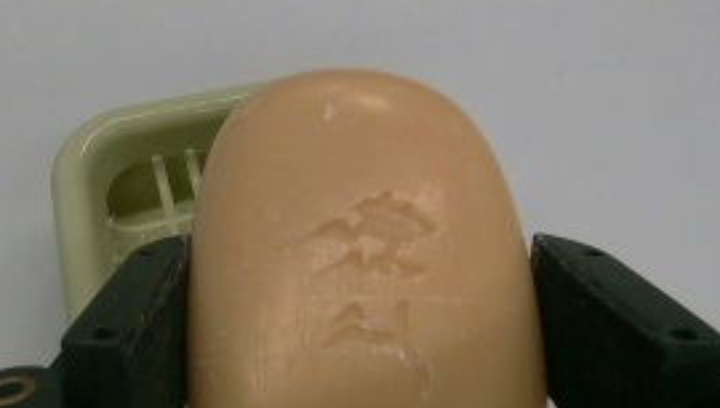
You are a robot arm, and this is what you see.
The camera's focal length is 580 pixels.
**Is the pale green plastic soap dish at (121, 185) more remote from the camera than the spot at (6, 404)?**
yes

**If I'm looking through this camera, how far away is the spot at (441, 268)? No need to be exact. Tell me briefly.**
About 84 millimeters from the camera.

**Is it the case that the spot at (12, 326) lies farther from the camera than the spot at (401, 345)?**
yes

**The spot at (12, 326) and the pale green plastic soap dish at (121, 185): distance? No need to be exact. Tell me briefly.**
49 millimeters

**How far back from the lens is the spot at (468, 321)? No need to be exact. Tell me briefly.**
Somewhere near 82 millimeters.

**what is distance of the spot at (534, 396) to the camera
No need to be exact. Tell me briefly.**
About 86 millimeters.

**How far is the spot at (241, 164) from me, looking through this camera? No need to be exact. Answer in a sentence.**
The depth is 90 millimeters.

